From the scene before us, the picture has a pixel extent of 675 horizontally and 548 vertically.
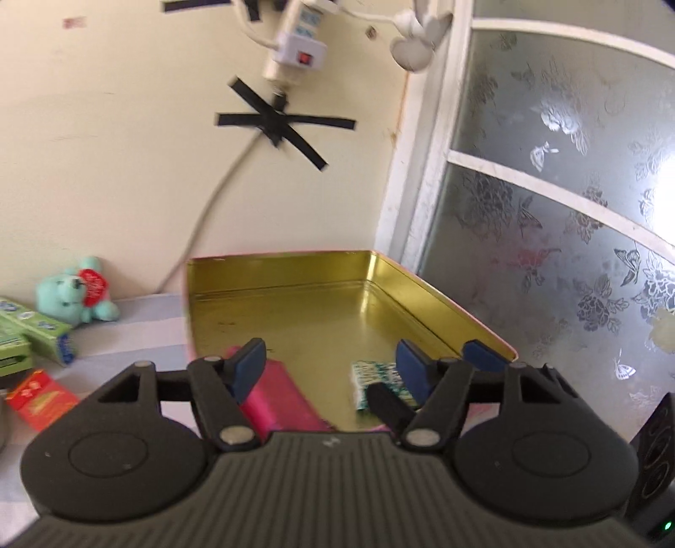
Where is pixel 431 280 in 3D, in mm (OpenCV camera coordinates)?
(204, 18, 602)

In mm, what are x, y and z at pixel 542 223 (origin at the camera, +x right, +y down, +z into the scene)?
(327, -73, 399)

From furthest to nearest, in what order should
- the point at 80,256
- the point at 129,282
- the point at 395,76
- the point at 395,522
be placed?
1. the point at 395,76
2. the point at 129,282
3. the point at 80,256
4. the point at 395,522

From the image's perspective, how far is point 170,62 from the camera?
29.2cm

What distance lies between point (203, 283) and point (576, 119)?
59.5cm

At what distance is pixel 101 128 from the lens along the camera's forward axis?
0.280 m

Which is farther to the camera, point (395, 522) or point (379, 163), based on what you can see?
point (379, 163)

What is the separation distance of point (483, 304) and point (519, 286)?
0.080 metres

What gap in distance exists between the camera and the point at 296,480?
0.047 meters

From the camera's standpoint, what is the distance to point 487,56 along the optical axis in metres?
0.407

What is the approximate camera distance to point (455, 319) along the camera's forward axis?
0.372 metres

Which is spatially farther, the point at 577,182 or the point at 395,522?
the point at 577,182

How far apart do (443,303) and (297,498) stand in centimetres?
38.0

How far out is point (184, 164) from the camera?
36.8cm

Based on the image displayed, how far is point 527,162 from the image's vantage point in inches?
15.78

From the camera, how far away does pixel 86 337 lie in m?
0.292
